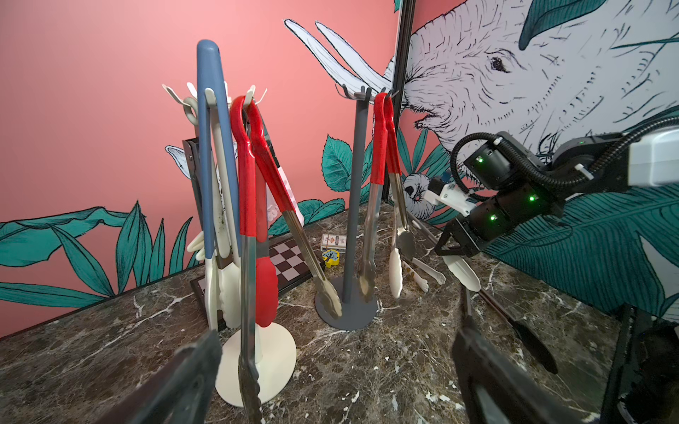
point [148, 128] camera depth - 50 cm.
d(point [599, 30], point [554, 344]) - 61 cm.
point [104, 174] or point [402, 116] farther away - Point [402, 116].
